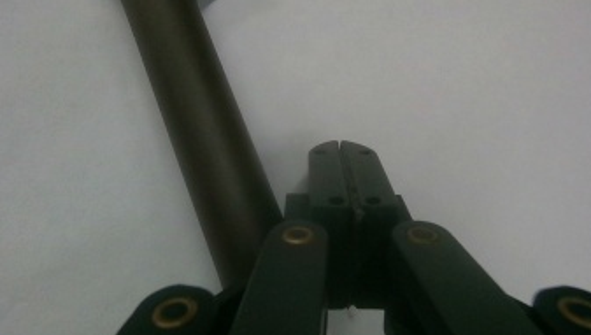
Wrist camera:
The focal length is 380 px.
which one is more distant the surface at (505, 42) or the dark comb seen at (193, 106)
Looks like the surface at (505, 42).
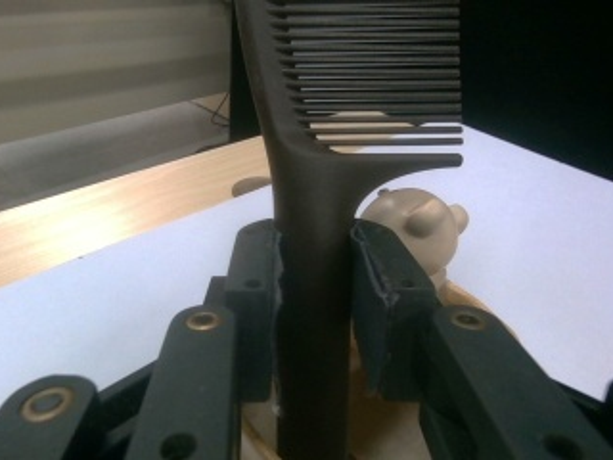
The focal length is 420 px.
which one is more distant the surface at (527, 98) or the dark comb seen at (317, 238)
Looks like the surface at (527, 98).
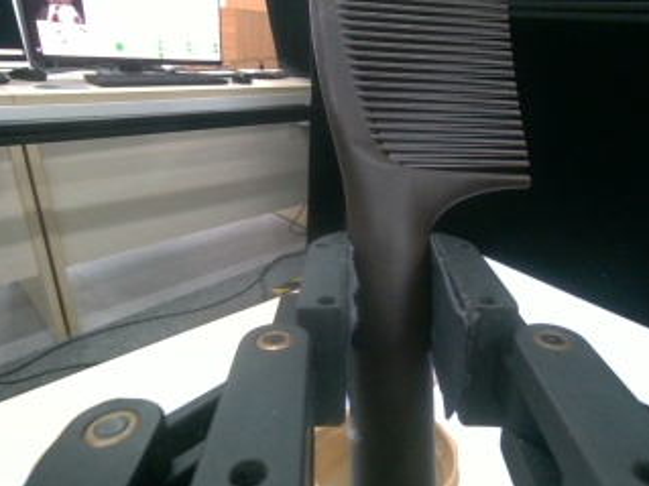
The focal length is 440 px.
which one is more distant the surface at (511, 314) or the surface at (503, 82)
Looks like the surface at (503, 82).
